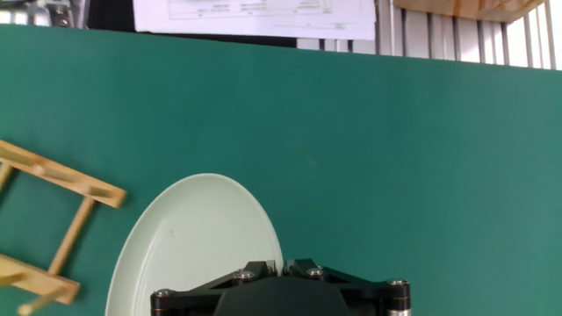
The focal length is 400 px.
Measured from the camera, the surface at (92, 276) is 43.9 centimeters away.
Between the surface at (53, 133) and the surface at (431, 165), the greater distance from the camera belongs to the surface at (431, 165).
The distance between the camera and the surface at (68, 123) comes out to 45.9 centimeters.
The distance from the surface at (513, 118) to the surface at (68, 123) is 57.6 centimeters.
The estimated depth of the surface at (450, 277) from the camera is 50.8 centimeters.
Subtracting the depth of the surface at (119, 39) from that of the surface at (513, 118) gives 7.5 centimeters.
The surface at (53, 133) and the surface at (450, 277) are 51.1 centimeters apart.
